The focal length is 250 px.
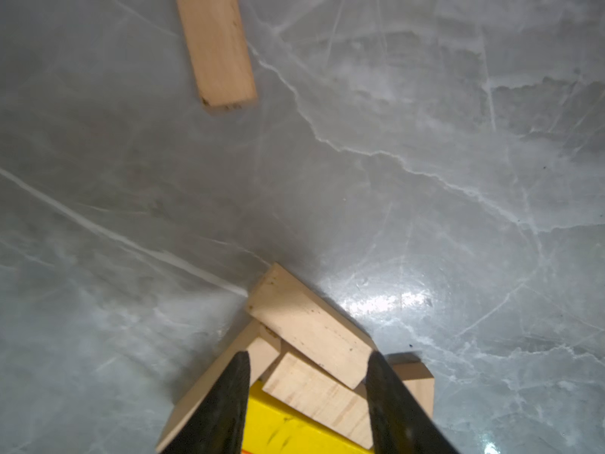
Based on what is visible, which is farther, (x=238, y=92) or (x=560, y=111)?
(x=560, y=111)

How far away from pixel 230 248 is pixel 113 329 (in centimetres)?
7.5

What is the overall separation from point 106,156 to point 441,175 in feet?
0.571

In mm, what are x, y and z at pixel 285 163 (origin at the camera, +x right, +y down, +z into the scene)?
(-9, -31, 132)

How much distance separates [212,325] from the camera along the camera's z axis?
0.144m

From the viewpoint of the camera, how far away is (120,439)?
150mm

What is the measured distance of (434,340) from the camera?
15.9 cm

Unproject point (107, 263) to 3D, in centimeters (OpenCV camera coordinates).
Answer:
(-10.0, 1.8, 13.3)

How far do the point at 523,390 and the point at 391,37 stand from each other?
0.741ft

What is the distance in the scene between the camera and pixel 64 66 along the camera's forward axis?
0.385ft

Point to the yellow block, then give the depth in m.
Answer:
[283, 428], 0.144 m

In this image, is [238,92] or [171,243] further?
[171,243]

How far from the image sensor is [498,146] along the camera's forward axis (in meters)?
0.142

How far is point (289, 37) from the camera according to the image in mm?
123

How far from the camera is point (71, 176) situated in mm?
125

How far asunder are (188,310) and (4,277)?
8.9cm

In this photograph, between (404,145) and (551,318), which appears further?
(551,318)

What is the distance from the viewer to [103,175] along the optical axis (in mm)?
126
